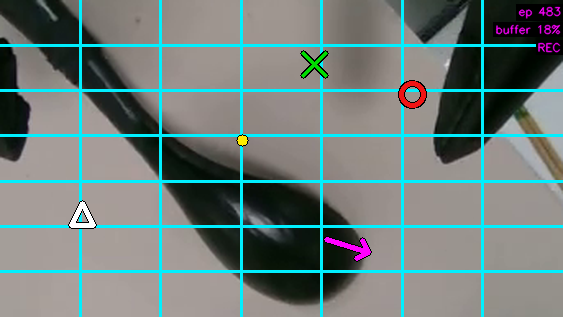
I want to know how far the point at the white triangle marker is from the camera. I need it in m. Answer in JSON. {"result_m": 0.196}
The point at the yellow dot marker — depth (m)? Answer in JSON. {"result_m": 0.183}
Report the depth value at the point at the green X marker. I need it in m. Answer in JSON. {"result_m": 0.174}
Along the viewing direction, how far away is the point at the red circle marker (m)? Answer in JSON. {"result_m": 0.173}
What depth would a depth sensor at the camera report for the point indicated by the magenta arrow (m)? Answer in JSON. {"result_m": 0.189}
